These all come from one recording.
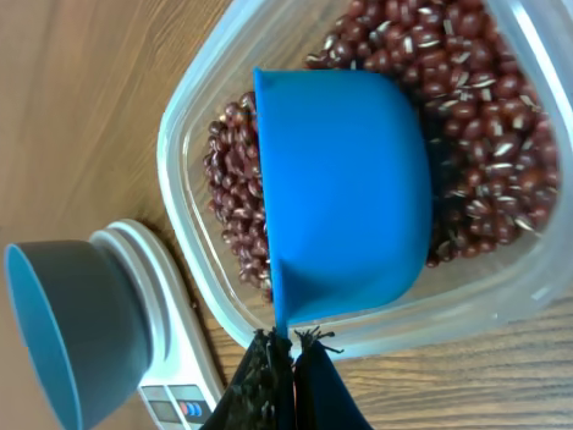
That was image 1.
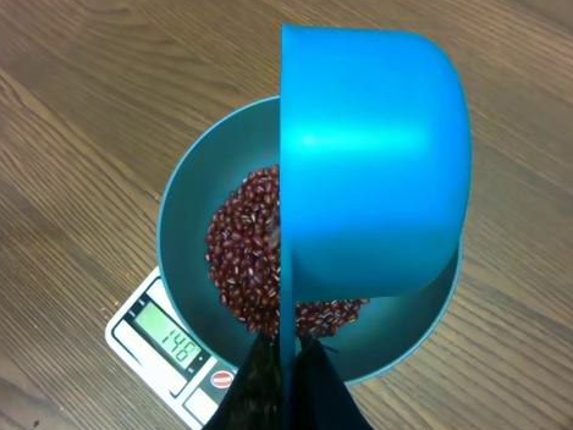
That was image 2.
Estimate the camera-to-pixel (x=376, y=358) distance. 0.211 meters
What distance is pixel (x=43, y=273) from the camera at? 0.317 meters
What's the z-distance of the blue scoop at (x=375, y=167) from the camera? 0.084 meters
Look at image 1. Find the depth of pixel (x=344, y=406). 0.062 meters
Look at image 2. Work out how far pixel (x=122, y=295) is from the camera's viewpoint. 0.311 meters
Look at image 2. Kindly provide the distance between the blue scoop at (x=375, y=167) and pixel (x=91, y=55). 0.382 meters
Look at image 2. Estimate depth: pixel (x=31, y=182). 0.339 meters
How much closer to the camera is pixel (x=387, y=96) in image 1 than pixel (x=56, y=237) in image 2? 0.213 meters
